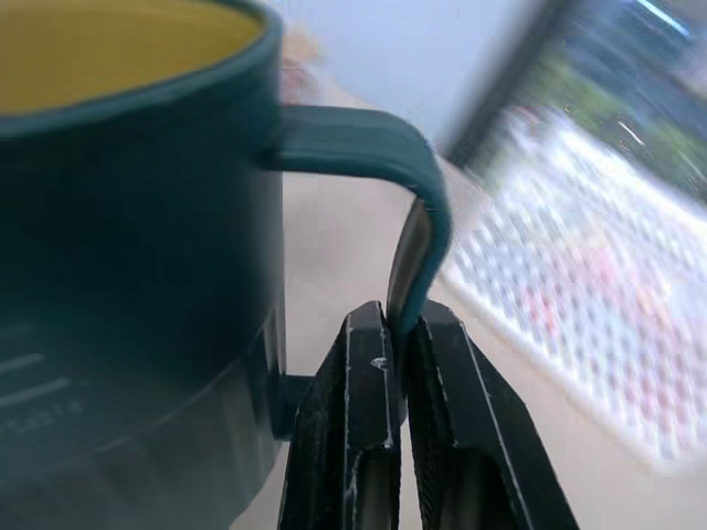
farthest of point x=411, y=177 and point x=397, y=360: point x=397, y=360
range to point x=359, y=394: 6 cm
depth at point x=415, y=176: 6 cm
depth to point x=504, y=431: 6 cm
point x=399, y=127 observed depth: 7 cm
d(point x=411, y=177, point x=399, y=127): 1 cm
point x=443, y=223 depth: 6 cm
